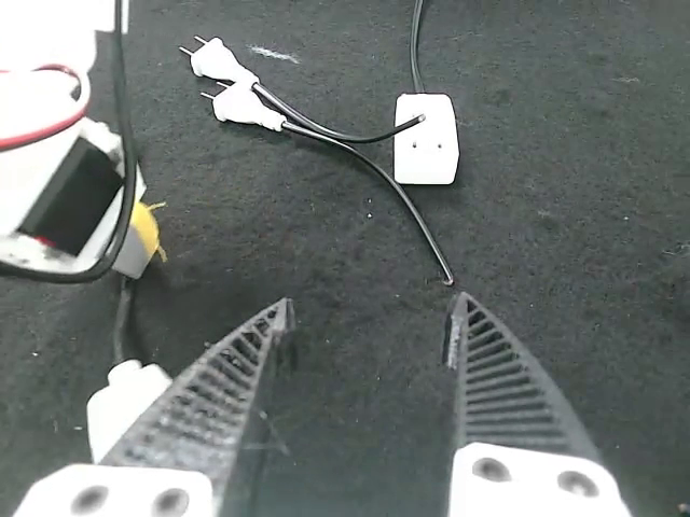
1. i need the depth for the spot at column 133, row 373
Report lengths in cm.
19.5 centimeters.
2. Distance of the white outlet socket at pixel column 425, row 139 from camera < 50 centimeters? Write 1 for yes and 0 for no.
1
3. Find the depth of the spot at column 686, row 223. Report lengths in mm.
229 millimeters.
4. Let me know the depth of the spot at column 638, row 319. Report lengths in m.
0.206 meters.
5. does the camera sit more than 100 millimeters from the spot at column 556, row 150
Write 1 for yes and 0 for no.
1
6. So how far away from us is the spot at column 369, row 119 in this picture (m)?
0.271 meters.
